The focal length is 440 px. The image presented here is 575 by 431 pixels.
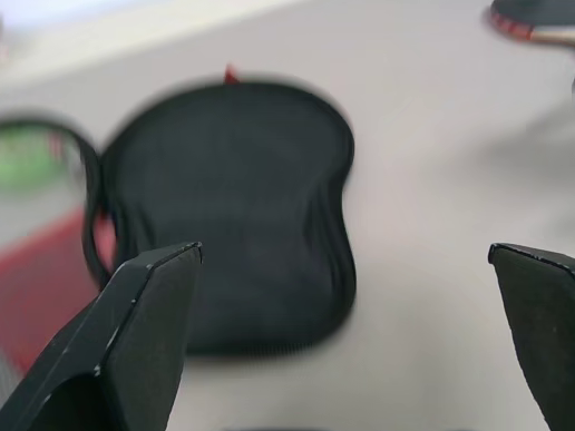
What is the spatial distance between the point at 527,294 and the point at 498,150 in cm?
23.4

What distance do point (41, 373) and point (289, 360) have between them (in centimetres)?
14.9

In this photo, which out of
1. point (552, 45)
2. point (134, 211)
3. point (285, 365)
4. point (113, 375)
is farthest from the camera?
point (552, 45)

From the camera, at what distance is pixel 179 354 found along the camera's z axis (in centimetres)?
8.7

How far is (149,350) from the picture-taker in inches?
2.82

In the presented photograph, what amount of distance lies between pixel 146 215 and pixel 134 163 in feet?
0.200

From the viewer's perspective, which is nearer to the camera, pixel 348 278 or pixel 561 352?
pixel 561 352

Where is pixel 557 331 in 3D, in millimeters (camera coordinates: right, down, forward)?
(48, 21, 75)

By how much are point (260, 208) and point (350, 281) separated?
77mm

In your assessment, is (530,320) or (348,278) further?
(348,278)

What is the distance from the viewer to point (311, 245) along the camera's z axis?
245mm

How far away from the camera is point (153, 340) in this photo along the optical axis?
0.073 m

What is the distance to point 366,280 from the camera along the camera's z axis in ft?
0.739

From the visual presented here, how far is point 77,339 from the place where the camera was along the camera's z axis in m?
0.064

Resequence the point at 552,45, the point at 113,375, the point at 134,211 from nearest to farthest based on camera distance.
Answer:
the point at 113,375
the point at 134,211
the point at 552,45

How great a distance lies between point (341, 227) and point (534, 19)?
0.382 m

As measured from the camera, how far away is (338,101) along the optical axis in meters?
0.367

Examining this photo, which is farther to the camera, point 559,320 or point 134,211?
point 134,211

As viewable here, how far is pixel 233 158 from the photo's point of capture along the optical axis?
12.28 inches

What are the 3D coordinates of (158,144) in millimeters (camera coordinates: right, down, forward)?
(-95, -53, 332)

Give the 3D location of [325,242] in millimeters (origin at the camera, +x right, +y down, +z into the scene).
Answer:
(21, 15, 245)

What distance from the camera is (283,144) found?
317 millimetres

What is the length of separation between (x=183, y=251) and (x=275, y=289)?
0.450 ft
